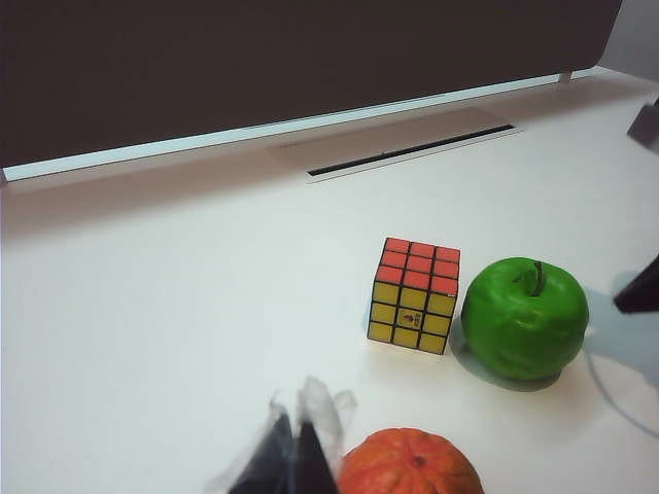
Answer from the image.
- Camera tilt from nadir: 55 deg
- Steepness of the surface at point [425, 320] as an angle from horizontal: 90 deg
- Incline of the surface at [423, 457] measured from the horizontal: 13 deg
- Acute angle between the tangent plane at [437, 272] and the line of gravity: 90 deg
